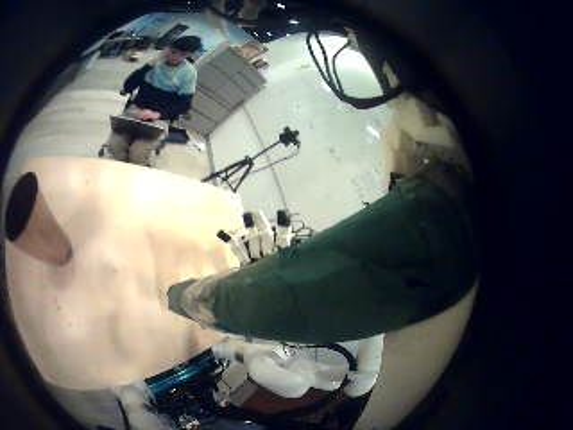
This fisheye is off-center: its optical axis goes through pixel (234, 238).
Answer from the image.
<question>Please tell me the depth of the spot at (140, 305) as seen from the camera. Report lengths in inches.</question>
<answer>12.9 inches.</answer>
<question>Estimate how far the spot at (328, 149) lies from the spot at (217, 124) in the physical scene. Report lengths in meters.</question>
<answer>1.778 meters.</answer>
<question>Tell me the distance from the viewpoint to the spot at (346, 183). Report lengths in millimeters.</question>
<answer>846 millimeters.</answer>
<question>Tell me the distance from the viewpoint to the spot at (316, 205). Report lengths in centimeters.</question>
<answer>102.2 centimeters.</answer>
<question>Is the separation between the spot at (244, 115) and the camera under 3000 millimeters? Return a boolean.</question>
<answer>True</answer>
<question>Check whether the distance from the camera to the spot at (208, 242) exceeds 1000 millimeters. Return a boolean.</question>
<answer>False</answer>
